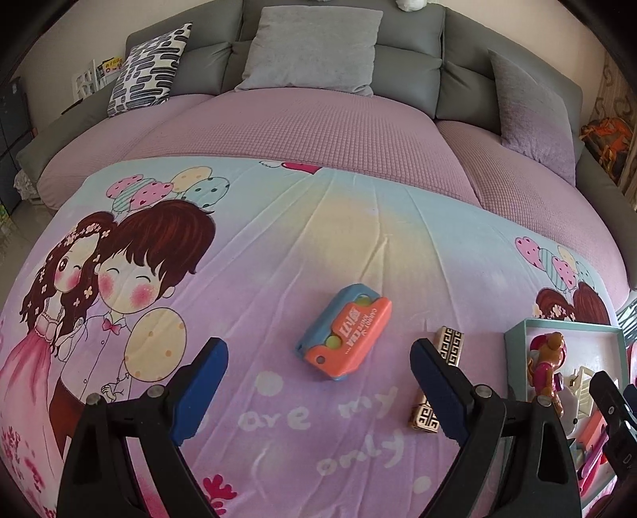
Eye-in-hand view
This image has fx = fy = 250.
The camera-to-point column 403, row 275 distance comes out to 20.4 cm.
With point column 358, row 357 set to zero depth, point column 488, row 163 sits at 25.6 cm.
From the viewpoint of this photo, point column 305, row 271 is 20.1 cm away.
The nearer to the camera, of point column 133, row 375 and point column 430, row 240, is point column 133, row 375.
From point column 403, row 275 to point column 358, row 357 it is 9.1 cm.
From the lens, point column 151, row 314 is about 17.0 cm away.
